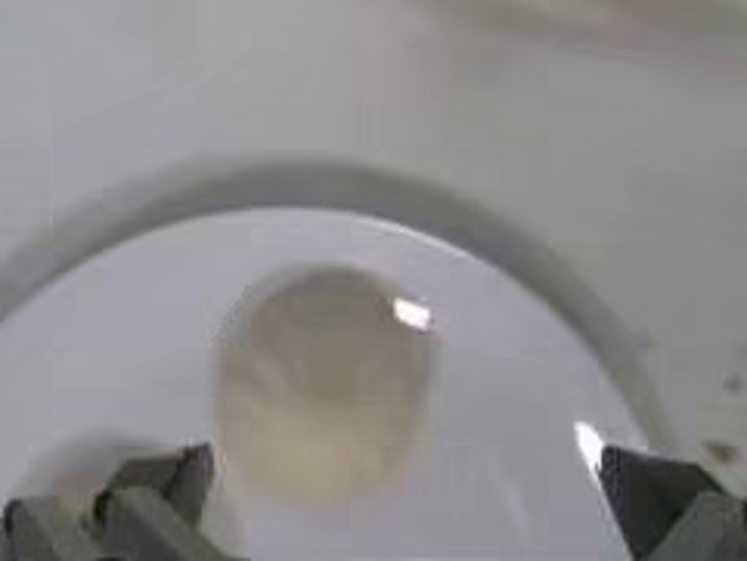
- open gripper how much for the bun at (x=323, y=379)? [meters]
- Approximately 0.08 meters
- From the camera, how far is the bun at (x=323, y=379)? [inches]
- Approximately 16 inches
